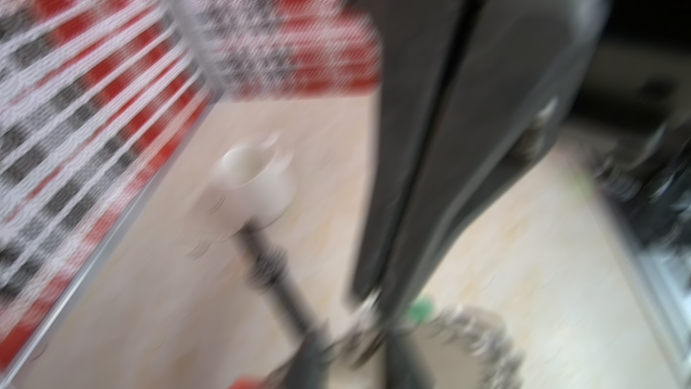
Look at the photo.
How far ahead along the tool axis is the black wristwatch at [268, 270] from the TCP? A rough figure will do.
Close to 25 centimetres.

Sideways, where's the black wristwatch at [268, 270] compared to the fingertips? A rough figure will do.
Close to 11 centimetres to the left.

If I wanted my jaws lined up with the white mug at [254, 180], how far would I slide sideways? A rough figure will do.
From here, 12 centimetres to the left.

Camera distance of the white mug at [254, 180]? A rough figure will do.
About 41 centimetres.

